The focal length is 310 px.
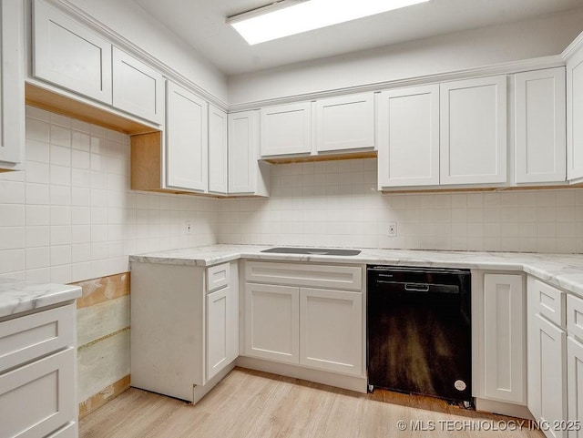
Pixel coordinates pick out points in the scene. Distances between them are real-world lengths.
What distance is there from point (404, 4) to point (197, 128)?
165 cm

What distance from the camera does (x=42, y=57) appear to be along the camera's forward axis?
1369 mm

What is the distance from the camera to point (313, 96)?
8.27 feet

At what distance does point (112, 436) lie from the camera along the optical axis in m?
1.68

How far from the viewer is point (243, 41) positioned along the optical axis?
2.40 meters

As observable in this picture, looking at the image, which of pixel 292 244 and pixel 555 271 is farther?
pixel 292 244

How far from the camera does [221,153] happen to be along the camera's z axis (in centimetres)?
275

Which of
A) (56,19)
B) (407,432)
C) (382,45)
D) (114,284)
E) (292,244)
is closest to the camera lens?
(56,19)

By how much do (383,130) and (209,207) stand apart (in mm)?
1750

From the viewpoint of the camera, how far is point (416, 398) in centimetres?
203

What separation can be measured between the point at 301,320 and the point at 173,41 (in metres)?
2.24

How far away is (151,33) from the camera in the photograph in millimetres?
2047

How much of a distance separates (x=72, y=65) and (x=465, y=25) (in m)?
2.49

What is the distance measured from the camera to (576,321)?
1.31m

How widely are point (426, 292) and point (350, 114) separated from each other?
1424mm

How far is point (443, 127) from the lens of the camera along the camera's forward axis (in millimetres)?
2184

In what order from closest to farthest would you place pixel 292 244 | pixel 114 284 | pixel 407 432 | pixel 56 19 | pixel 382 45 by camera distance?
pixel 56 19
pixel 407 432
pixel 114 284
pixel 382 45
pixel 292 244

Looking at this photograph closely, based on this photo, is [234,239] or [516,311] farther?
[234,239]

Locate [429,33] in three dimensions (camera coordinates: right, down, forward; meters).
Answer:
(1.02, -1.37, 2.28)

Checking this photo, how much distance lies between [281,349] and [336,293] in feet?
2.00

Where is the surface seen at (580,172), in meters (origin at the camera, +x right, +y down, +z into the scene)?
(1.67, -0.27, 1.78)

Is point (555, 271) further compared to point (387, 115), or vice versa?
point (387, 115)

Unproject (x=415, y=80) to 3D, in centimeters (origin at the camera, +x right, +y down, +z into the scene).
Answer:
(91, -101, 224)
